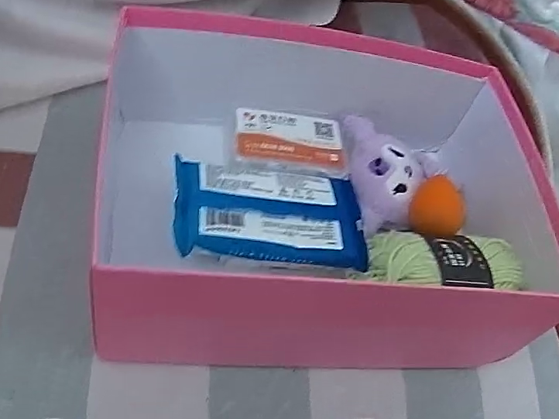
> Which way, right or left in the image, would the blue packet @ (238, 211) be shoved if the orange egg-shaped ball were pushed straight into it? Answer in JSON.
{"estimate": "left"}
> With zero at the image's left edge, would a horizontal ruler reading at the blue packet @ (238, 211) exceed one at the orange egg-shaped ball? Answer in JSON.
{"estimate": "no"}
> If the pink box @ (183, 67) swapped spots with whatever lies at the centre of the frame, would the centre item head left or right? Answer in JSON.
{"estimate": "left"}
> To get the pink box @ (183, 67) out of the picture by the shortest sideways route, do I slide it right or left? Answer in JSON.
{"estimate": "left"}
